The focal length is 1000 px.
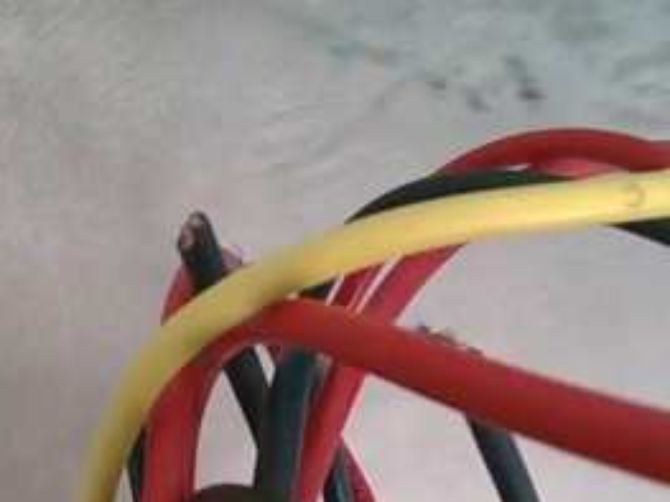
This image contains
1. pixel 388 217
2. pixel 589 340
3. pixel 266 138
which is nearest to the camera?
pixel 388 217

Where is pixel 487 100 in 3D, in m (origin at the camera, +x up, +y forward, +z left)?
(0.028, 0.196, -0.028)

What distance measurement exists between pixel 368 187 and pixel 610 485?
0.09m

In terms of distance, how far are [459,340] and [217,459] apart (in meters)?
0.06

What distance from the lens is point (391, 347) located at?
65mm

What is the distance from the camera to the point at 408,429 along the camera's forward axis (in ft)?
0.56

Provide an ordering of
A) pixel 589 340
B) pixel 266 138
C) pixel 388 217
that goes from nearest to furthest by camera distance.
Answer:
pixel 388 217 → pixel 266 138 → pixel 589 340

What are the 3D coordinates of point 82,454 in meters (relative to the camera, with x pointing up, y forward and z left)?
(-0.027, 0.129, 0.034)

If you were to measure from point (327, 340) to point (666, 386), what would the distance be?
175 millimetres

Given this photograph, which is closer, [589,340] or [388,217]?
[388,217]

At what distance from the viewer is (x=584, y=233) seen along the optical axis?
212 mm

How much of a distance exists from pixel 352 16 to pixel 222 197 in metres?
0.04

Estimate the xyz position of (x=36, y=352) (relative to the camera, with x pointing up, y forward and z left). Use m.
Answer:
(-0.013, 0.126, 0.039)

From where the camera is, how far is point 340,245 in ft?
0.24

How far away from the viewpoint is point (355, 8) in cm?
17.4

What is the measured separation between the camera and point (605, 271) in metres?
0.22

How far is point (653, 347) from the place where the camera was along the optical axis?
0.738ft

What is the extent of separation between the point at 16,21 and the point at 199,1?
0.103 ft

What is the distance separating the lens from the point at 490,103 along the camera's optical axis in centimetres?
19.6

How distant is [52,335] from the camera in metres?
0.13
